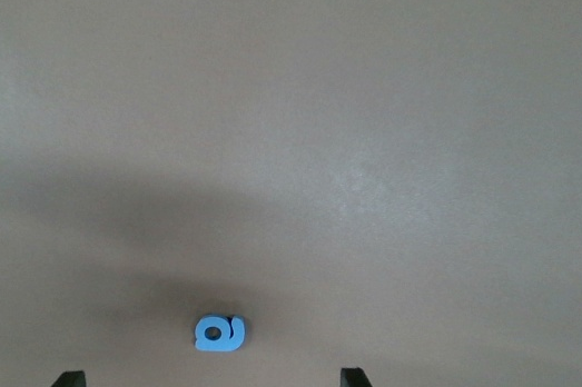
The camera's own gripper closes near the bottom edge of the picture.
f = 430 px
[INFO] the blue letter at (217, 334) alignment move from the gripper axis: 5 mm to the left, then 34 mm down.
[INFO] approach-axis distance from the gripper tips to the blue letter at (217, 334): 130 mm.
